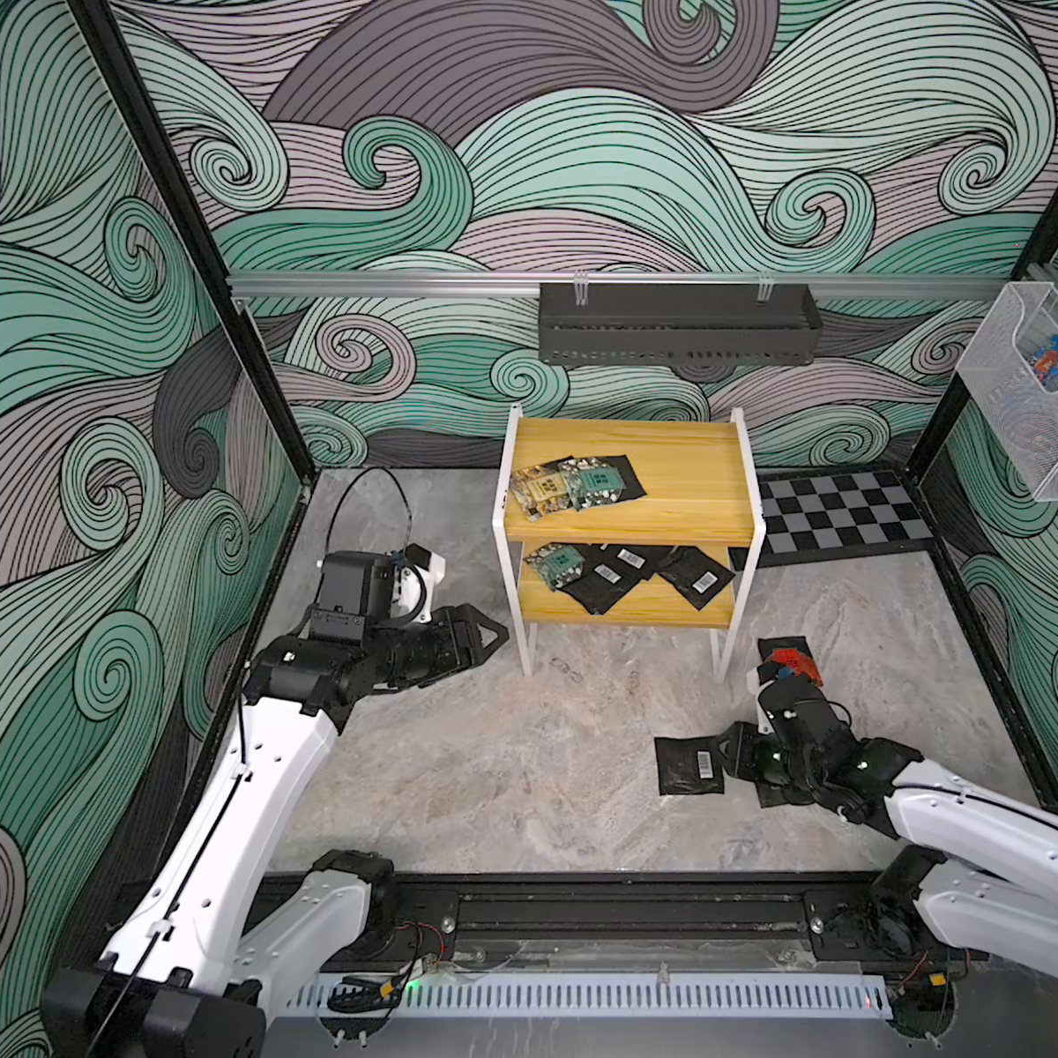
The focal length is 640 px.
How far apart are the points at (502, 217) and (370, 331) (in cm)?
30.2
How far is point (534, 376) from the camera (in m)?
1.13
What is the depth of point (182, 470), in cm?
90.7
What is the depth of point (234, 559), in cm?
103.8
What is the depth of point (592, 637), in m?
1.01
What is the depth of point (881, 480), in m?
1.18
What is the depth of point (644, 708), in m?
0.93
